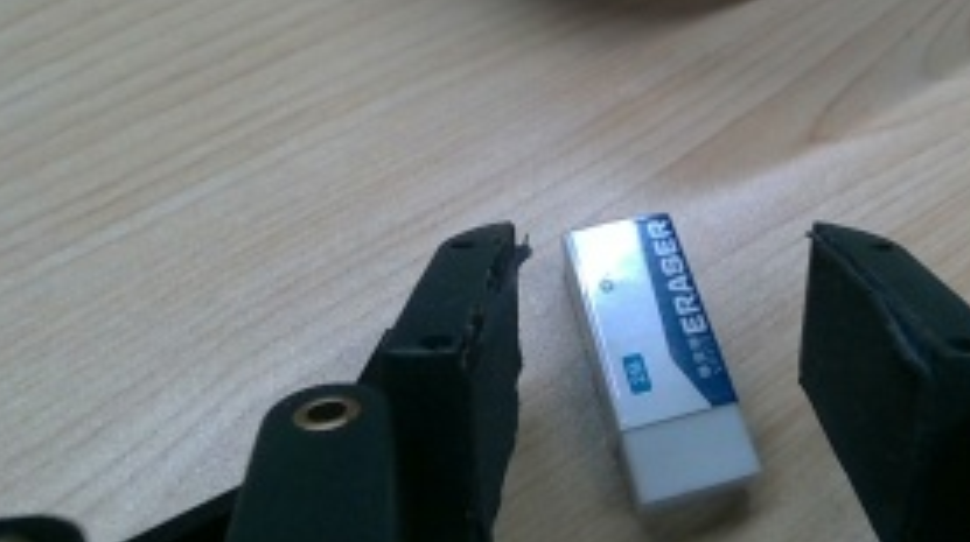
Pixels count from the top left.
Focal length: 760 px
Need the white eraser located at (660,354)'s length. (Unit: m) 0.044 metres.
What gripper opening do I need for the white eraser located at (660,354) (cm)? 1.8 centimetres.
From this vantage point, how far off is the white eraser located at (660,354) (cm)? 10.9 centimetres.
